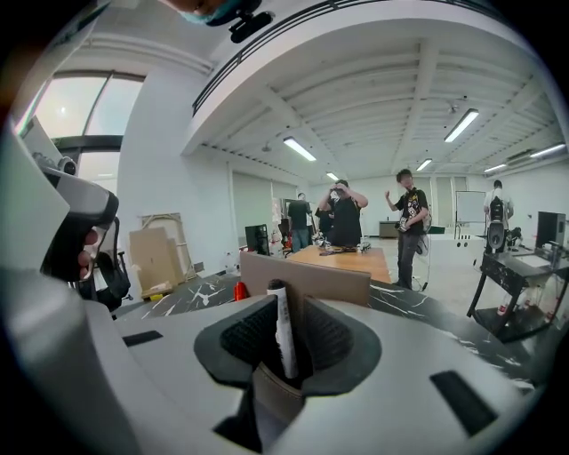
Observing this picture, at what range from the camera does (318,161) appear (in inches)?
159.48

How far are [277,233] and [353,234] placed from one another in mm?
3402

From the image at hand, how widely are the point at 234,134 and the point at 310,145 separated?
1.807 metres

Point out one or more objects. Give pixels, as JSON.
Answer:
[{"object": "black cap", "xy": [276, 285]}]

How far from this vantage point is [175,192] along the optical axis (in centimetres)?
211.4

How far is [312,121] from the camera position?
209.3cm

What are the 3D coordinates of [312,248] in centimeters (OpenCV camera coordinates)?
(37.4, 29.9, 188.1)

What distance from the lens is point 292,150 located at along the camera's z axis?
129.11 inches

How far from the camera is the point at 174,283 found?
1.882m

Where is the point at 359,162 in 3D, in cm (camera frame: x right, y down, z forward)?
(248.1, -221.2, 396.2)

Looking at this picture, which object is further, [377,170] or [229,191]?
[377,170]

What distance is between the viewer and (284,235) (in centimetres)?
448.3

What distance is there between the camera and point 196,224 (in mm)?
2506

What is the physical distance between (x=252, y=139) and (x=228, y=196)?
4.878ft

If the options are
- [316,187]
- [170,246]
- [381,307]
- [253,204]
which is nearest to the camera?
[381,307]

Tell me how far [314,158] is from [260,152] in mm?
1405

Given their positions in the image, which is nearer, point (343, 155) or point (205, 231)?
point (205, 231)

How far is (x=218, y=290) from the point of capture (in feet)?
1.258
